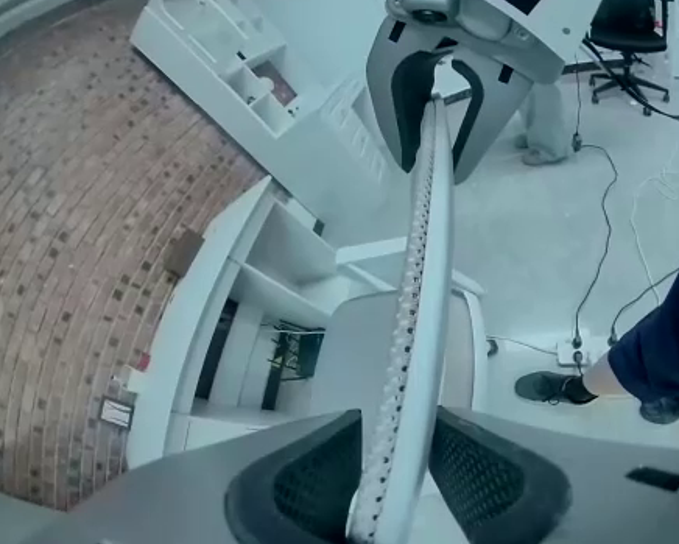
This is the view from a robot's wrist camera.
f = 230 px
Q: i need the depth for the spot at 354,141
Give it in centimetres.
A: Looks like 137.7 cm.
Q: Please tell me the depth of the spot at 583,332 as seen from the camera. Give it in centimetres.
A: Roughly 50.7 cm.
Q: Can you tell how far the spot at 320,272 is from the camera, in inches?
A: Around 54.1 in.
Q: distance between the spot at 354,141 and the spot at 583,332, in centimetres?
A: Best guess: 151.1 cm.
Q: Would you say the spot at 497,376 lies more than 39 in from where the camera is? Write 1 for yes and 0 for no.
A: 0
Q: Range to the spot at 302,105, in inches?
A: I'd estimate 70.0 in.
